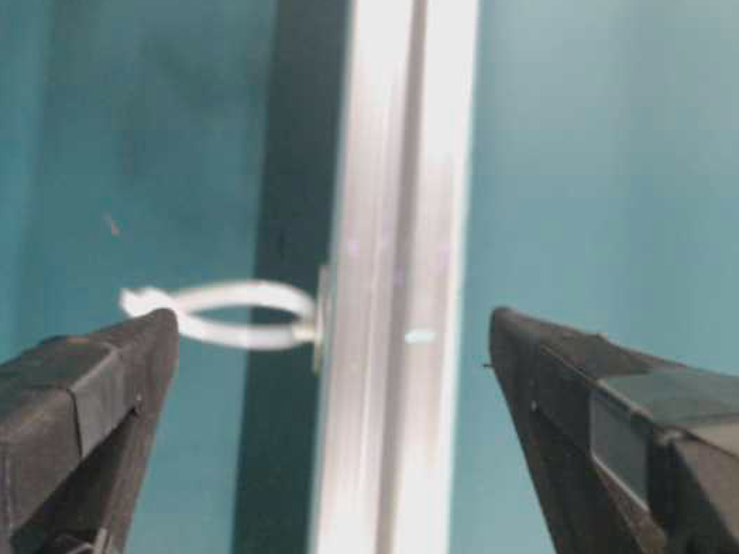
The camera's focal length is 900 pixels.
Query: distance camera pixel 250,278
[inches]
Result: 10.7in
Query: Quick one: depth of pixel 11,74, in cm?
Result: 27.7cm
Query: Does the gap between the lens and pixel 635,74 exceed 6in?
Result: yes
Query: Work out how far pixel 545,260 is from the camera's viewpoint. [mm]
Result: 279mm
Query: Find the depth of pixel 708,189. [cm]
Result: 28.5cm
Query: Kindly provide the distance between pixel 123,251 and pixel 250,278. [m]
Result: 0.040m
